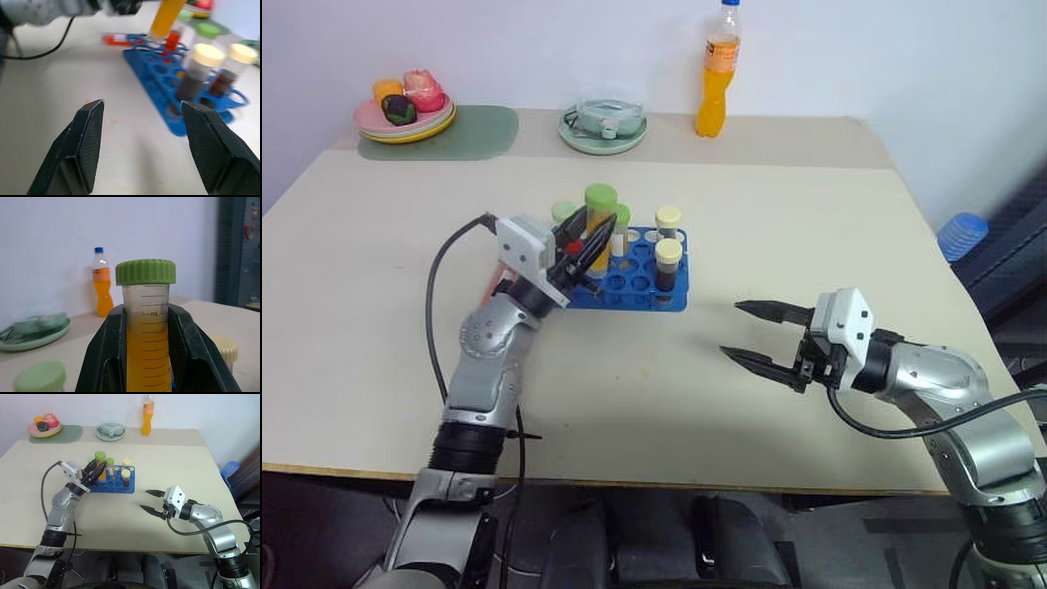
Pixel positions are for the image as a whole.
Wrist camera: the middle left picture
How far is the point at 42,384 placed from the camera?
0.125m

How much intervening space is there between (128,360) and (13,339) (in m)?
0.470

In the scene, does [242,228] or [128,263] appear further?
[242,228]

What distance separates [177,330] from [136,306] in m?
0.025

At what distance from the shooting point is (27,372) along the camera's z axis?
0.131m

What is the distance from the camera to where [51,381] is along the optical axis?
0.128m

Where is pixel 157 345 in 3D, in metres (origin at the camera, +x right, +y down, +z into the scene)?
(0.015, 0.028, 0.088)

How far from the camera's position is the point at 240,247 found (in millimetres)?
937

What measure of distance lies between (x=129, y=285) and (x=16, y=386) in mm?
123

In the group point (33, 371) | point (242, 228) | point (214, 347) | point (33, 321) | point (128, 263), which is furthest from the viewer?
point (242, 228)

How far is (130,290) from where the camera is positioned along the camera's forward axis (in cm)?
8.6

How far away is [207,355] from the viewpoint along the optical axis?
58 mm

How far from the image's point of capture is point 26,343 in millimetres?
395

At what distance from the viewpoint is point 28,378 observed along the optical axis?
0.127 m

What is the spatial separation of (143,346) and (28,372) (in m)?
0.106

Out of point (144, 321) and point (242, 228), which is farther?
point (242, 228)

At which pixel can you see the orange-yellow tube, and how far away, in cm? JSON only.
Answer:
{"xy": [146, 331], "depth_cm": 8.6}

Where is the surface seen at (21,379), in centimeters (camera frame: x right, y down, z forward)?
(-8.6, 6.8, 12.6)
